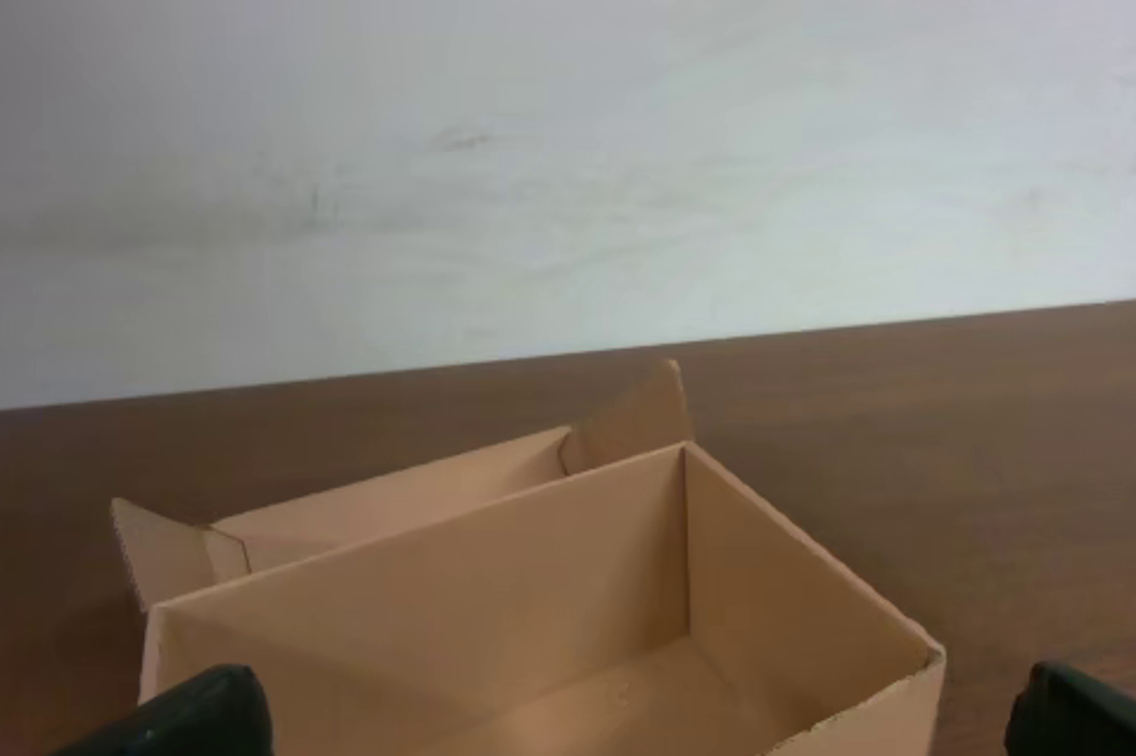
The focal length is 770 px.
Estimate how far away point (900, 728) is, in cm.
20.6
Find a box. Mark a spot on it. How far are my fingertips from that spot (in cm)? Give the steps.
Where the fingertips would meet: pixel (645, 701), depth: about 9.5 cm
Box: pixel (579, 664), depth: about 32.8 cm
Forward = object depth - fingertip depth = 32.8 - 9.5 = 23.3 cm
Right of the fingertips: about -3.0 cm
Down from the fingertips: about 6.7 cm
Total distance = sqrt(forward^2 + right^2 + down^2) = sqrt(23.3^2 + (-3.0)^2 + 6.7^2) = 24.4 cm
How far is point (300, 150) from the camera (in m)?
0.538
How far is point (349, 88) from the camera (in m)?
0.524
